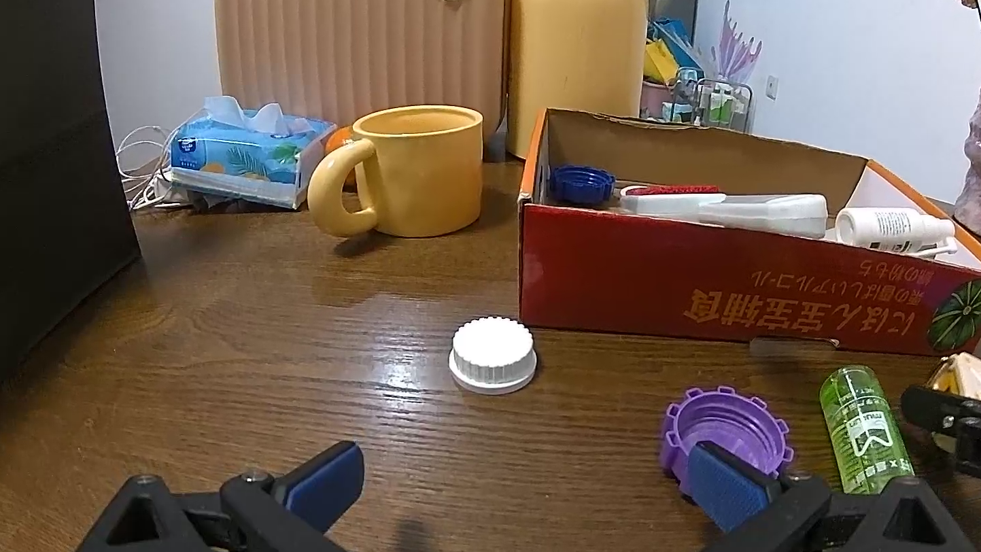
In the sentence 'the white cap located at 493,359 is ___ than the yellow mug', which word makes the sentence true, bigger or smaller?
Smaller.
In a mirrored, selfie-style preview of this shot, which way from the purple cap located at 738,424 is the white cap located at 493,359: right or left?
Right.
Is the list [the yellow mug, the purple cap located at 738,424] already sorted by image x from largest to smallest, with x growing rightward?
No.
